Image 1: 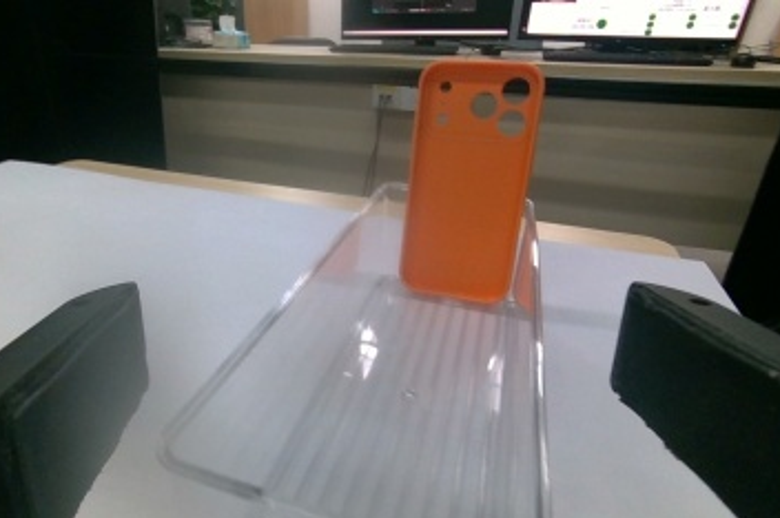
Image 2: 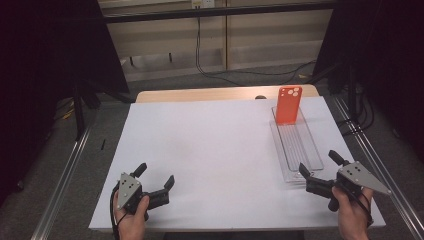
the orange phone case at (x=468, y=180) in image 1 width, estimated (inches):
3
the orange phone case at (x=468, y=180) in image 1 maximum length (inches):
6
